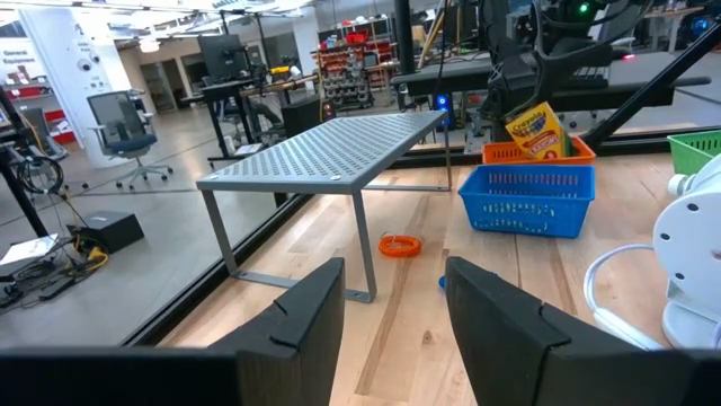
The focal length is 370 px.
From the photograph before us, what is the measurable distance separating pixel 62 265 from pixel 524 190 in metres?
3.21

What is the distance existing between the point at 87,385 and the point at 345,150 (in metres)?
0.42

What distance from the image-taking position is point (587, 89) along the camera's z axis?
0.91m

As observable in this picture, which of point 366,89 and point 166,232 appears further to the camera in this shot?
point 366,89

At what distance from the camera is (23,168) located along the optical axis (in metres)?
2.71

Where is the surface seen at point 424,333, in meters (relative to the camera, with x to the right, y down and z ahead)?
(0.055, 0.116, 0.333)

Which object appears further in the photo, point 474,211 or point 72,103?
point 72,103

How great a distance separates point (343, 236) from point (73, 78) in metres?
4.99

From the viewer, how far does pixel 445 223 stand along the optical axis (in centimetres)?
51.9

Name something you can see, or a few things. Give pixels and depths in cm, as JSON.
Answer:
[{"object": "grey perforated stand", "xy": [327, 158], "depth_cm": 42.6}, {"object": "yellow printed box", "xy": [536, 131], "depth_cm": 55.1}]

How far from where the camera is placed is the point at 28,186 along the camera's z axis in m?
2.70

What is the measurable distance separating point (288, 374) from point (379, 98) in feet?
14.41

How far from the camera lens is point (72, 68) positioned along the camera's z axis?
4.02 m

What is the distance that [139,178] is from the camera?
174.08 inches

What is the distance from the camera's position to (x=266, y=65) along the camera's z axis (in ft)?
13.23

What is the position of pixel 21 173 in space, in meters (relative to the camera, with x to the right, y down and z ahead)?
(-2.562, -0.249, 2.704)

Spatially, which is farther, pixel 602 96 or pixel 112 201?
pixel 112 201

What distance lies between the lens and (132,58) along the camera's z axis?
4485 mm
